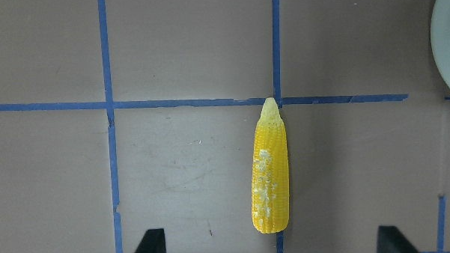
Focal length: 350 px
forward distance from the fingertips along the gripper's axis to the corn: 308 mm
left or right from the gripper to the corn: right
